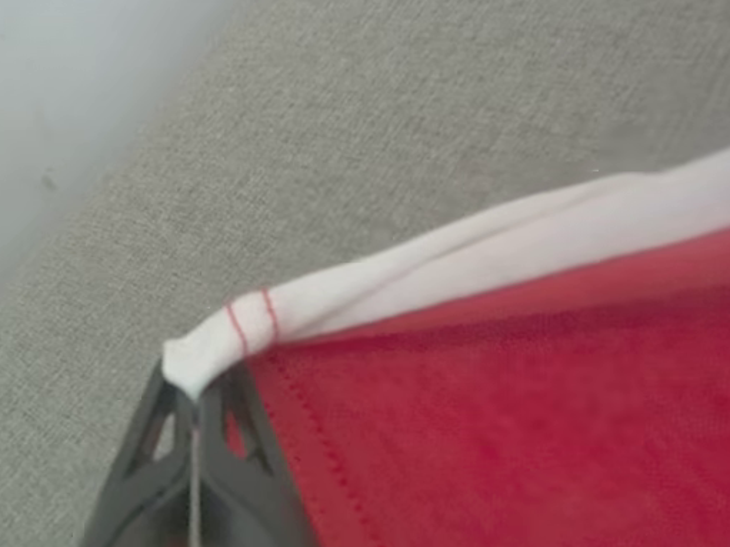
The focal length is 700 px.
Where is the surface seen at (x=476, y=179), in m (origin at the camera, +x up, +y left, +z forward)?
(0.026, -0.030, 0.213)

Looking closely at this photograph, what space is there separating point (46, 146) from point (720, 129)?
0.305 metres

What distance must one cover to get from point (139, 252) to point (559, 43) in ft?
0.482

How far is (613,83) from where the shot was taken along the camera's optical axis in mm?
227

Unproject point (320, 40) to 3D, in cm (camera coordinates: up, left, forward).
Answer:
(8.6, 1.8, 27.1)

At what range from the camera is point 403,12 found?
0.270 meters

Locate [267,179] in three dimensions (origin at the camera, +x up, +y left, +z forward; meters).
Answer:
(0.031, 0.032, 0.232)

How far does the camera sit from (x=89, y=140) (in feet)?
1.275

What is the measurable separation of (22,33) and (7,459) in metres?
0.238

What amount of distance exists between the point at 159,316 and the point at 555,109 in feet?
0.428

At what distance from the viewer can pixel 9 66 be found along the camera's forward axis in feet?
1.076

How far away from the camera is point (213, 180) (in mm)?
238

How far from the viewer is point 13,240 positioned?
0.360 m

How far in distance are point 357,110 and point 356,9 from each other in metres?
0.058

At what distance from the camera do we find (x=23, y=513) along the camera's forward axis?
0.555 ft

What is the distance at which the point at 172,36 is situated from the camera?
42.0 centimetres

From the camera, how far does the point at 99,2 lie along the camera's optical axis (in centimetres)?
36.6
